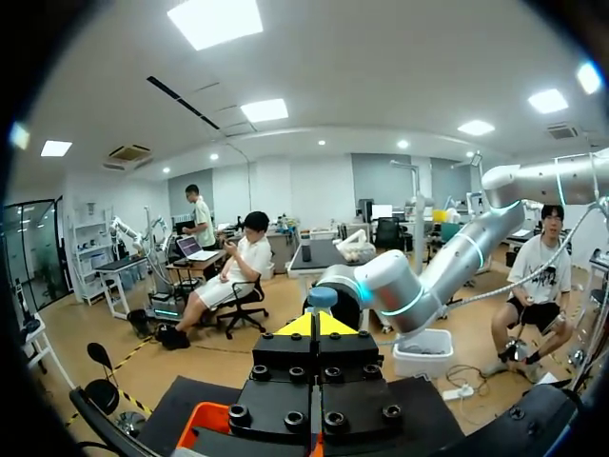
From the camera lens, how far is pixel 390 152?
464.6 cm

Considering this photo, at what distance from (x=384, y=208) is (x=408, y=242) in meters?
1.00

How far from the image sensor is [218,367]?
4.224 feet

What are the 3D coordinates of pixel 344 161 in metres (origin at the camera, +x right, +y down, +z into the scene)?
(0.787, -1.935, 4.796)

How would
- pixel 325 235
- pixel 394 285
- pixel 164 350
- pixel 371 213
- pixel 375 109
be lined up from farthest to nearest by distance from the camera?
pixel 371 213 > pixel 325 235 > pixel 375 109 > pixel 164 350 > pixel 394 285

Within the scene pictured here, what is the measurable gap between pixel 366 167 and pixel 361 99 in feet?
9.00

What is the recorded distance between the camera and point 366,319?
5.195ft

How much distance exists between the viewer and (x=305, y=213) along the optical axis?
4937mm

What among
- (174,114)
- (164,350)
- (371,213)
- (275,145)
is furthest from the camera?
(371,213)

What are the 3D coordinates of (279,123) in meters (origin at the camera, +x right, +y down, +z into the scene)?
(-0.564, -1.885, 2.900)

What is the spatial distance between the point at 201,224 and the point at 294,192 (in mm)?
2675

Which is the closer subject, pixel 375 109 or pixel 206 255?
pixel 206 255

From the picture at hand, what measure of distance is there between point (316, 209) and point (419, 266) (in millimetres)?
3277

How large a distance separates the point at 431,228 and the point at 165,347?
499.4 cm

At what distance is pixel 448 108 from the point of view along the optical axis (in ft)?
6.71

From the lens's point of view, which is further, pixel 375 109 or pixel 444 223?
pixel 375 109

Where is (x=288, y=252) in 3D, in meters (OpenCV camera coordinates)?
(-0.451, 0.265, 3.651)

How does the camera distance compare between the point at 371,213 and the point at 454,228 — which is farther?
the point at 371,213

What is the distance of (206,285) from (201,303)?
243 millimetres

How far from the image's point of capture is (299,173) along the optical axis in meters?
4.79

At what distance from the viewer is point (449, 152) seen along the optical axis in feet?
13.46

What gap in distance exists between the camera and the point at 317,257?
1701 millimetres

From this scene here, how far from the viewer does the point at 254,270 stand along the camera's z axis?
1.80 meters
